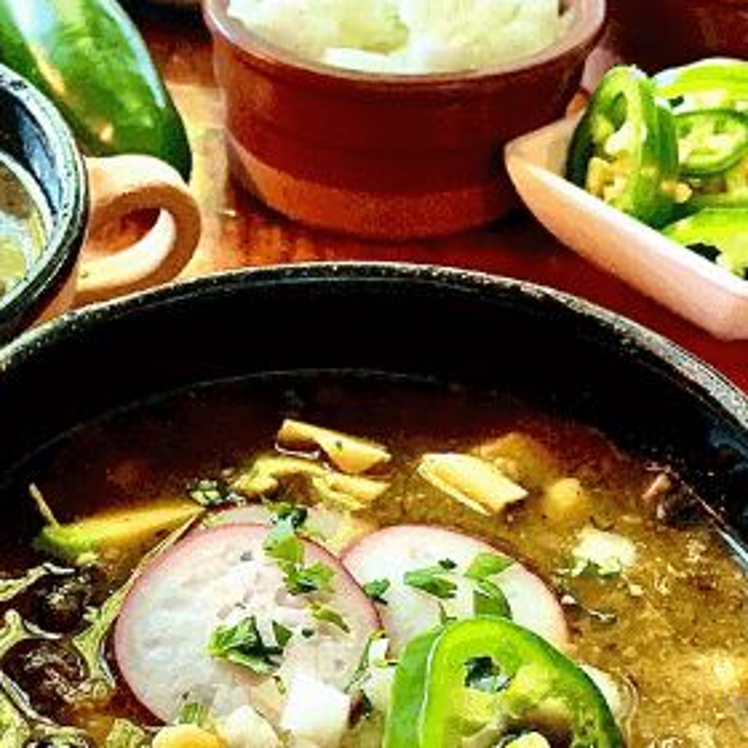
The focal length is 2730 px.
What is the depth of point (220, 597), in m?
0.501
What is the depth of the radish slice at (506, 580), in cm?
51.0
